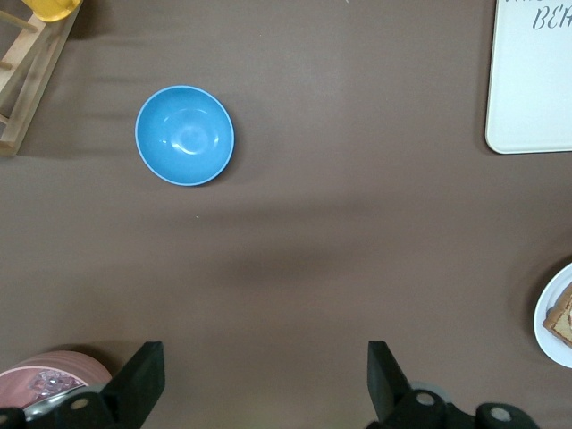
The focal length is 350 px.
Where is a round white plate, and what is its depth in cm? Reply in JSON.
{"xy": [559, 352], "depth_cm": 59.9}
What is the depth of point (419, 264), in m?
0.584
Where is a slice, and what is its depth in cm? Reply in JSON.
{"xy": [559, 321], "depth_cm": 58.0}
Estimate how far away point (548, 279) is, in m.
0.601
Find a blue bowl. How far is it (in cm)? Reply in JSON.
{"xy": [183, 127], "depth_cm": 50.7}
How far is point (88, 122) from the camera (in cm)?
51.2
